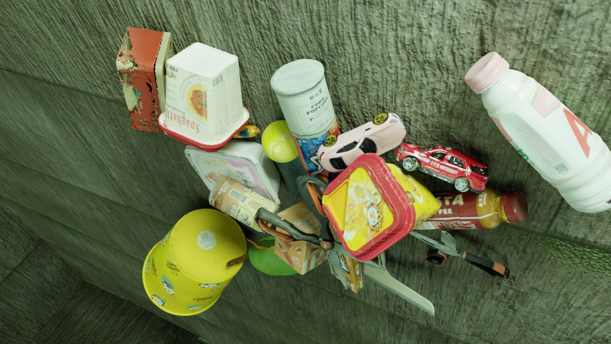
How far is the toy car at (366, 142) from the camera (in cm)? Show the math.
Edges: (319, 161), (403, 123)
Actual size parallel to the image plane ≈ 12.3 cm
Size in the image = √((403 - 319)² + (161 - 123)²) = 92 px
Focal length ≈ 440 px
Depth = focal length · actual size / size in the image = 440 · 12.3 / 92 = 58.8 cm
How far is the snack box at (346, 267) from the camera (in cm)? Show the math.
Edges: (328, 250), (363, 286)
Actual size parallel to the image plane ≈ 10.0 cm
Size in the image = √((363 - 328)² + (286 - 250)²) = 50 px
Depth = focal length · actual size / size in the image = 440 · 10.0 / 50 = 88.0 cm
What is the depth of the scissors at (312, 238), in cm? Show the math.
Edges: (254, 216), (345, 279)
Actual size parallel to the image plane ≈ 17.4 cm
Size in the image = √((345 - 254)² + (279 - 216)²) = 111 px
Depth = focal length · actual size / size in the image = 440 · 17.4 / 111 = 69.0 cm
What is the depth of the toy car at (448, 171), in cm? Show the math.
Edges: (398, 147), (486, 182)
Actual size parallel to the image plane ≈ 12.3 cm
Size in the image = √((486 - 398)² + (182 - 147)²) = 95 px
Depth = focal length · actual size / size in the image = 440 · 12.3 / 95 = 57.0 cm
